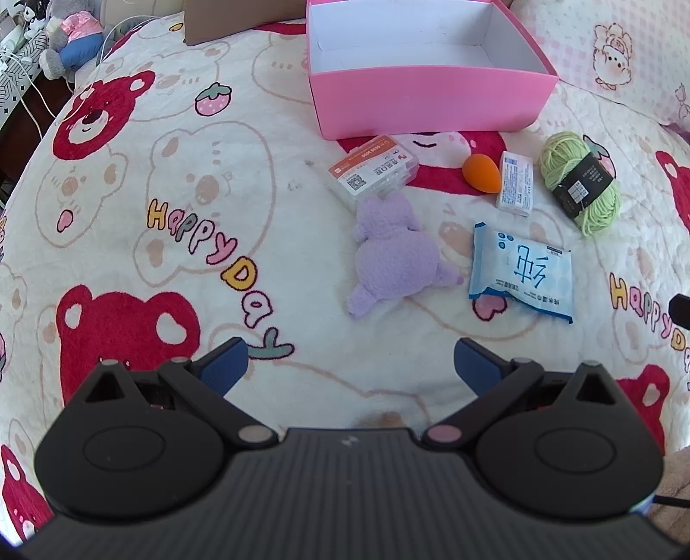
Input: the spot at pixel x=125, y=267 vs the spot at pixel x=542, y=329, which is further away
(a) the spot at pixel x=542, y=329 (b) the spot at pixel x=125, y=267
Output: (b)
Input: What is the distance between the camera and the spot at pixel x=548, y=390?
(a) 4.0 centimetres (b) 7.5 centimetres
Output: (b)
Input: In this picture, how far from the camera is the spot at pixel x=117, y=291?
(a) 19.0 centimetres (b) 30.9 centimetres (c) 11.7 centimetres
Output: (b)
Input: I'm checking: the spot at pixel x=501, y=247 further than 40 centimetres from the camera?
(a) Yes (b) No
Output: (b)
